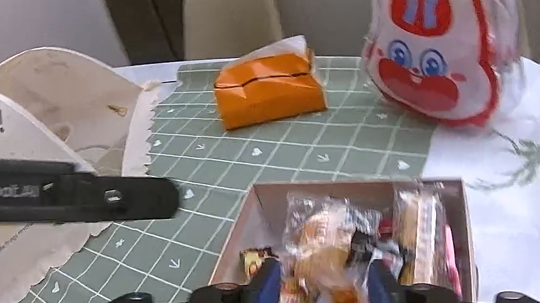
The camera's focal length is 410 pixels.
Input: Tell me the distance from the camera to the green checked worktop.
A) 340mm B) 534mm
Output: B)
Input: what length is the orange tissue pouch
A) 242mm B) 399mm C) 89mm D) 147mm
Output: D)
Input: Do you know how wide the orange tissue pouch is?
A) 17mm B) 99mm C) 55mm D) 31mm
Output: B)
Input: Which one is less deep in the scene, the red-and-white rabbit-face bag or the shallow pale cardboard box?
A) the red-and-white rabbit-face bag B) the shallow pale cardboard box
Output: B)
